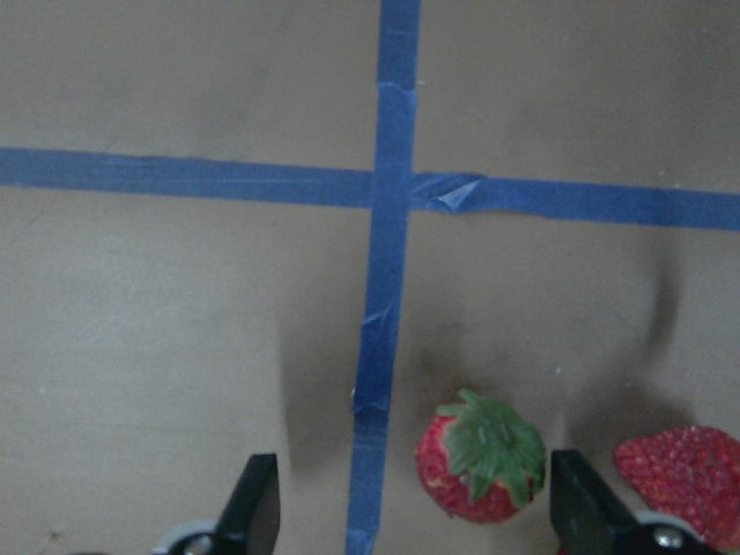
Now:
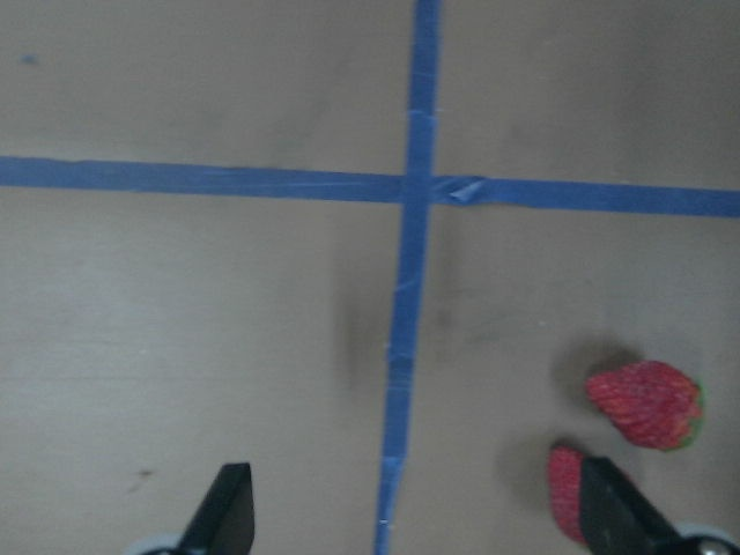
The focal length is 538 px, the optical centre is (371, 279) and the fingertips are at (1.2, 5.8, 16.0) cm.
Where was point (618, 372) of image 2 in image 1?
[658, 442]
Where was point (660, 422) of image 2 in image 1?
[716, 521]
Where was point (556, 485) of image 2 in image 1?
out of view
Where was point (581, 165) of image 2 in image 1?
[615, 162]
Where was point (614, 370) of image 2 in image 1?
[653, 437]
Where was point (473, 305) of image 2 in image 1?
[466, 344]
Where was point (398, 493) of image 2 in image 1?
out of view
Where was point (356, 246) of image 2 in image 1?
[310, 264]
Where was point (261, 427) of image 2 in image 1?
[194, 487]
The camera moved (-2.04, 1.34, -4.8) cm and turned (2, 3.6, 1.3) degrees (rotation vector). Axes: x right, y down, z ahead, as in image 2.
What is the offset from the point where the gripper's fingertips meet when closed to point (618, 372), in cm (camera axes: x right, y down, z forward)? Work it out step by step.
Same point in image 1: (658, 442)
Lens distortion: small
With the camera's turn undone = (658, 442) rotated by (-2, -3.6, -1.3) degrees = (622, 451)
Parallax in y = 451 − 372 = 79 px
Pixels from centre = 451 − 279 = 172 px
Depth = (focal length × move down − pixels from centre × move ahead) ÷ parallax = (538 × 1.34 − 172 × (-4.8)) ÷ 79 = (720.92 − (-825.6)) ÷ 79 = 1546.52 ÷ 79 = 19.6 cm
Right of the camera = (x − centre x) × depth ÷ focal length = (618 − 371) × 19.6 ÷ 538 = 9.0 cm
Down from the camera = (y − centre y) × depth ÷ focal length = (372 − 279) × 19.6 ÷ 538 = 3.4 cm
Offset = (right, down, depth) − fingertips = (9.0, 3.4, 19.6) − (1.2, 5.8, 16.0) = (7.8, -2.4, 3.6) cm
Between the fingers? no
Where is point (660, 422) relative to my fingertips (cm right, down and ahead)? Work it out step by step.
Same point in image 1: (716, 521)
Lens distortion: small
With the camera's turn undone = (716, 521) rotated by (-2, -3.6, -1.3) degrees = (680, 527)
Parallax in y = 527 − 422 = 105 px
Pixels from centre = 527 − 279 = 248 px
Depth = (focal length × move down − pixels from centre × move ahead) ÷ parallax = (538 × 1.34 − 248 × (-4.8)) ÷ 105 = (720.92 − (-1190.4)) ÷ 105 = 1911.32 ÷ 105 = 18.2 cm
Right of the camera = (x − centre x) × depth ÷ focal length = (660 − 371) × 18.2 ÷ 538 = 9.8 cm
Down from the camera = (y − centre y) × depth ÷ focal length = (422 − 279) × 18.2 ÷ 538 = 4.8 cm
Offset = (right, down, depth) − fingertips = (9.8, 4.8, 18.2) − (1.2, 5.8, 16.0) = (8.6, -1.0, 2.2) cm
Between the fingers? no
